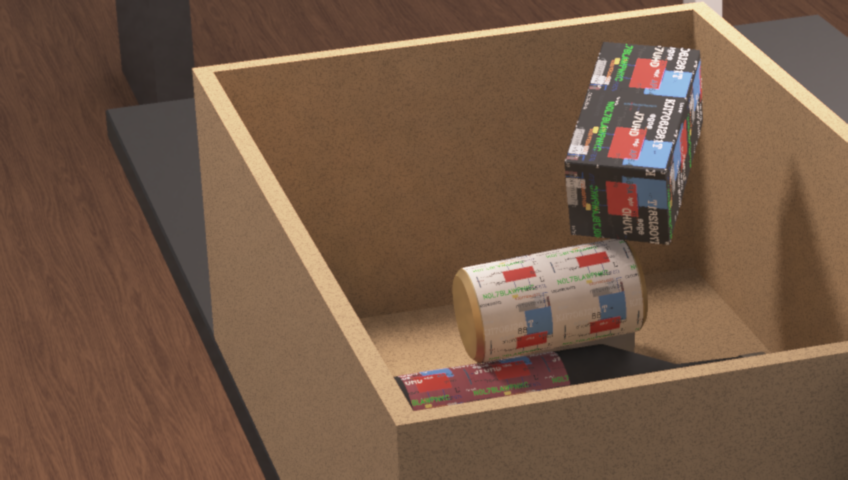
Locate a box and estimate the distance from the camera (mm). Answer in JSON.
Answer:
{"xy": [634, 143], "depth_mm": 1813}

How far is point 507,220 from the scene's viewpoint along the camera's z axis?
2.085 meters

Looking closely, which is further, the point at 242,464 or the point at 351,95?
the point at 242,464

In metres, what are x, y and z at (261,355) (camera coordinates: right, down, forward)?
(-0.112, 0.080, 1.862)

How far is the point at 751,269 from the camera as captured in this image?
2014 mm

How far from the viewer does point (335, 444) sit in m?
1.635

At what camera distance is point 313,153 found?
6.629 feet

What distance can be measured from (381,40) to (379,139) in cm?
348.2

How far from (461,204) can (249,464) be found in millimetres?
1836

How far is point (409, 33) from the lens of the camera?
5528 millimetres

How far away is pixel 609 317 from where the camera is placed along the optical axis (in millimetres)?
1825

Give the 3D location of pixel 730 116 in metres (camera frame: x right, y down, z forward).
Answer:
(0.229, -0.092, 2.011)

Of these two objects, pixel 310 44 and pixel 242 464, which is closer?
pixel 242 464

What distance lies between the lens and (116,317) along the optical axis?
432.5cm

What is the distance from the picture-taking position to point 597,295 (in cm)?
181.8

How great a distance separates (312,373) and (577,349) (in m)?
0.245

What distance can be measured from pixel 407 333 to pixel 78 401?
2072mm

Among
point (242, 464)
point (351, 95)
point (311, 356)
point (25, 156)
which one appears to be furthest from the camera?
point (25, 156)
